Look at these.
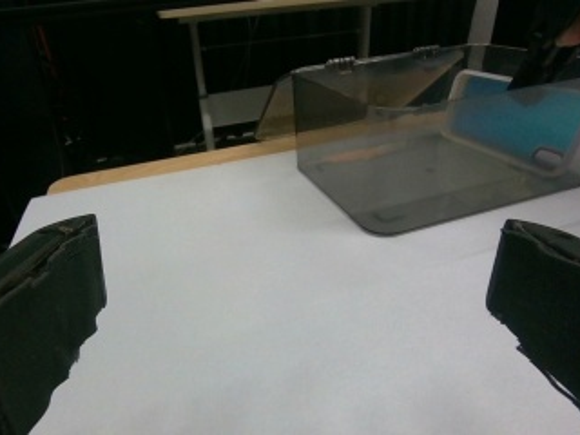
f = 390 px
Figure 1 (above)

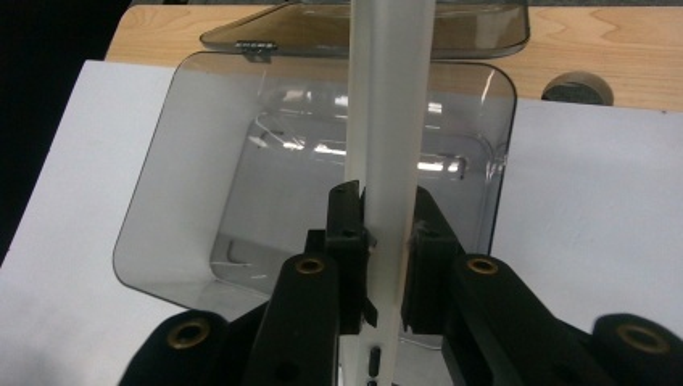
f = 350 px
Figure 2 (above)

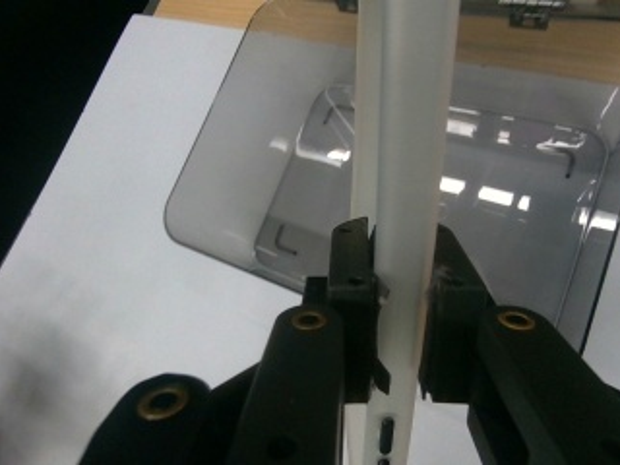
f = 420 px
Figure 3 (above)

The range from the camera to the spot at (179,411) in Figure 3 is 5.7 cm.
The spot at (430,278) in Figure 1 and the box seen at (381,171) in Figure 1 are 7.9 cm apart.
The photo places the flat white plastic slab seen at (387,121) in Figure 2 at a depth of 6.8 cm.
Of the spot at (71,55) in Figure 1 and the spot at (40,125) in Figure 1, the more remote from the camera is the spot at (71,55) in Figure 1.
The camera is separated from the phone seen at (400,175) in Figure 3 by 7.0 cm.
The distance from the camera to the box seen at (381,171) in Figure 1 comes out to 28.0 cm.
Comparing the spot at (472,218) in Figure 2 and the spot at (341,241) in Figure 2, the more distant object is the spot at (472,218) in Figure 2.
